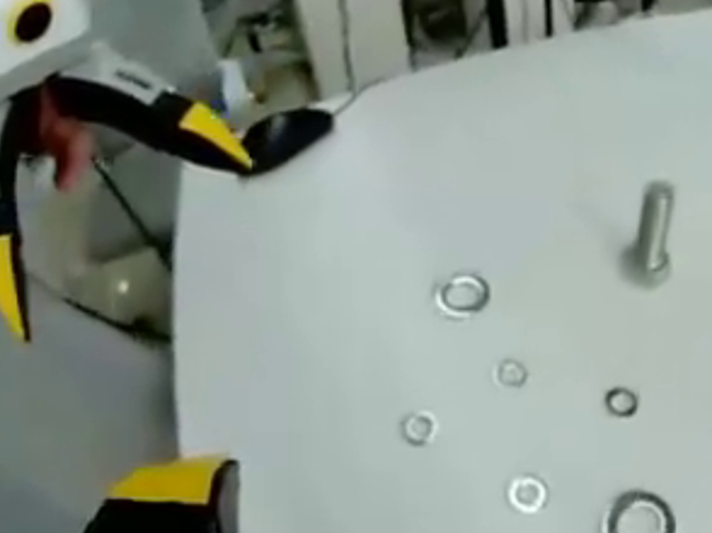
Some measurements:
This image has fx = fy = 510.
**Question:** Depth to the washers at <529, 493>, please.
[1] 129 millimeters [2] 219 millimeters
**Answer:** 2

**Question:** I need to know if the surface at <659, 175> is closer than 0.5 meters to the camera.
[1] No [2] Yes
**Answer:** 2

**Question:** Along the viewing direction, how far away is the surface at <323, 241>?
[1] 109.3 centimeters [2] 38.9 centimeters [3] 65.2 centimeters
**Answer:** 2

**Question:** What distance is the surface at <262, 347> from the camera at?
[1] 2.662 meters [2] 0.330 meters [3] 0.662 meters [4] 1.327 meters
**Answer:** 2

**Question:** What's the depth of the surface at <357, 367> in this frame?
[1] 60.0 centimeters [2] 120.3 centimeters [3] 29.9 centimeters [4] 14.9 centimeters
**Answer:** 3

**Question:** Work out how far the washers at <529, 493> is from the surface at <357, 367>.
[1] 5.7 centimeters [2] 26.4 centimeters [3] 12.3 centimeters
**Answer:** 3

